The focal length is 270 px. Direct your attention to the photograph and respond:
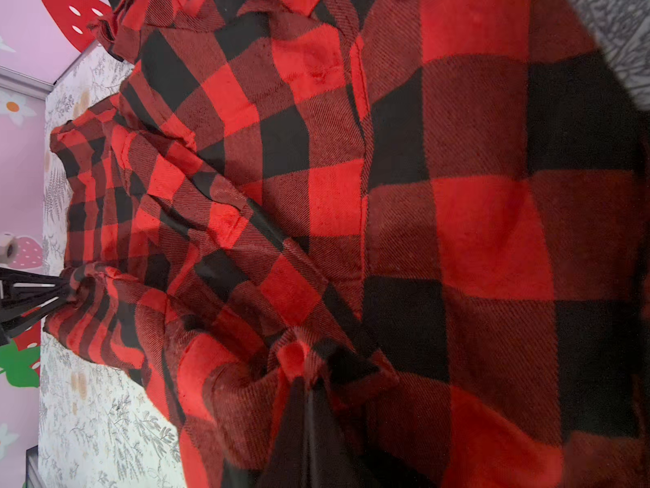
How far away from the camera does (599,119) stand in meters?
0.097

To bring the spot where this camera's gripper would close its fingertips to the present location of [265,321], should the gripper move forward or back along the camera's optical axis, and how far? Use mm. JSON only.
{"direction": "forward", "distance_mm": 70}

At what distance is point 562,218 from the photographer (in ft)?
0.319

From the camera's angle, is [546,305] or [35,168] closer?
[546,305]

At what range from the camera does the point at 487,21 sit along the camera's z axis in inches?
3.96

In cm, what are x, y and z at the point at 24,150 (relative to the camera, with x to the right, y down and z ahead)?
(-63.7, -18.4, 53.4)

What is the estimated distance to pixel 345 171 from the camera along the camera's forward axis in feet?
0.493

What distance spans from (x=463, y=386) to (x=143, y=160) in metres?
0.279

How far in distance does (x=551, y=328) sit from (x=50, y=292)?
47.6 cm

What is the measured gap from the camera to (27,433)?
55.9cm

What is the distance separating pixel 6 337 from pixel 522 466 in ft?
1.586

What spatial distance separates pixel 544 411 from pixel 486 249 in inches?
2.11

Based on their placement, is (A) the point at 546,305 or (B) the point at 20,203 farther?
(B) the point at 20,203

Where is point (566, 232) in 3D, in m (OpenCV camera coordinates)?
(0.080, -0.004, 0.097)

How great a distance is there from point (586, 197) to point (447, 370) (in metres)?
0.075

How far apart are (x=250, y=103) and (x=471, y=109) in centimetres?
14.2

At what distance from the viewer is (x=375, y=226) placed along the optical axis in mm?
131

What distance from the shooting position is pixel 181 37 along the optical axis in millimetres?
190

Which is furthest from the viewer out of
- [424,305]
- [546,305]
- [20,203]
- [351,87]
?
[20,203]

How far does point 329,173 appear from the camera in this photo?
15.5 cm

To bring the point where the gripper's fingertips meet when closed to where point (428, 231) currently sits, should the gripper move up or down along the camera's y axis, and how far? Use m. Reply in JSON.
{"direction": "up", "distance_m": 0.053}

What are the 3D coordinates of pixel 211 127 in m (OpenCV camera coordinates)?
(-0.091, -0.086, 0.209)

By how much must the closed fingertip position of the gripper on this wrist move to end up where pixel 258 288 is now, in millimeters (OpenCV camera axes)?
(-35, -23, 74)

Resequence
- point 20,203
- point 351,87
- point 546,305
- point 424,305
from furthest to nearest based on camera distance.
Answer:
point 20,203, point 351,87, point 424,305, point 546,305

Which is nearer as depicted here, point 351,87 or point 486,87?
point 486,87

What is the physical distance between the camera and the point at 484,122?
101mm

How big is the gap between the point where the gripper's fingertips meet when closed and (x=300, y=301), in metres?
0.063
